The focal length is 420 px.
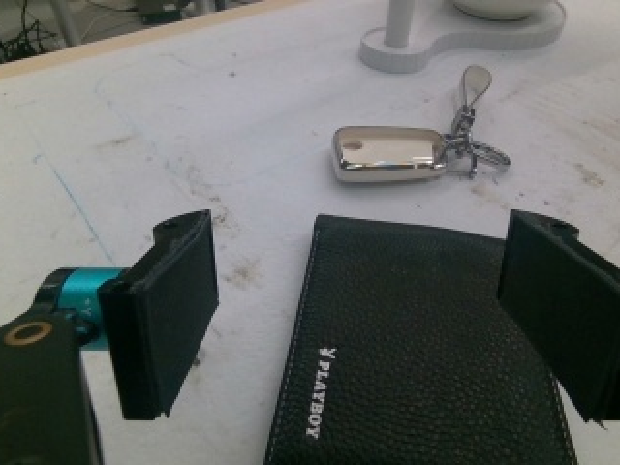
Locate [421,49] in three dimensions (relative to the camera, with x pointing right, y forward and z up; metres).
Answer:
(0.090, 0.336, 0.148)

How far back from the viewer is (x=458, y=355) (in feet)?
0.513

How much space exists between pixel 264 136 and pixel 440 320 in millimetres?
167

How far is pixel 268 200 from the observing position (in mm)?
233

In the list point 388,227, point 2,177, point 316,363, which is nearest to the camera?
point 316,363

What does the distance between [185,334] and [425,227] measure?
141 mm

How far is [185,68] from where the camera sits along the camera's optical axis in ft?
1.100

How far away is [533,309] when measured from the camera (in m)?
0.092

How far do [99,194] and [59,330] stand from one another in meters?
0.188

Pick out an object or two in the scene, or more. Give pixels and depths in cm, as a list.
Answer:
- key fob [390,157]: 23.7 cm
- wallet [415,349]: 15.8 cm

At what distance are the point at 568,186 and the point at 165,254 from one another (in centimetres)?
24.6

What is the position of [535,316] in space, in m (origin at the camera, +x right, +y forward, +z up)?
(0.050, 0.091, -0.019)

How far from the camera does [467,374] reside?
15.1 centimetres

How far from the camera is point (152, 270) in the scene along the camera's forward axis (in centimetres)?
7.7

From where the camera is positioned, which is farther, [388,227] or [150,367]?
[388,227]

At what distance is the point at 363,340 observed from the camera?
0.527 feet

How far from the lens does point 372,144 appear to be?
0.243m

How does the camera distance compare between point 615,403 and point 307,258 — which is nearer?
point 615,403
